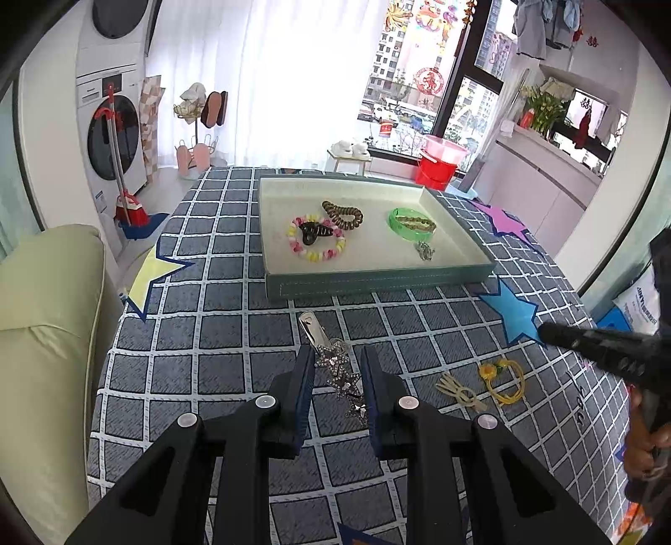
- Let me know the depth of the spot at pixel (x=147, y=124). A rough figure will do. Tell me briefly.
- Depth: 1.05 m.
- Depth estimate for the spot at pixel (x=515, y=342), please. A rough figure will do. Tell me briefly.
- Roughly 0.26 m from the viewpoint.
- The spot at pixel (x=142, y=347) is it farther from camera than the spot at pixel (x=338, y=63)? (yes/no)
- No.
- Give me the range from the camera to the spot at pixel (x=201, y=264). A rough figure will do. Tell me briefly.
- 0.25 m from the camera.
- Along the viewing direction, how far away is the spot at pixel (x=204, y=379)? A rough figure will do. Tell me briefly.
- 0.17 m from the camera.
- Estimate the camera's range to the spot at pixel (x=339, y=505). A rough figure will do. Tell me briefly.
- Around 0.13 m.
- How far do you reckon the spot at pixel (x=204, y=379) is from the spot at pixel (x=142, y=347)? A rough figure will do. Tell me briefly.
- 0.07 m or so.
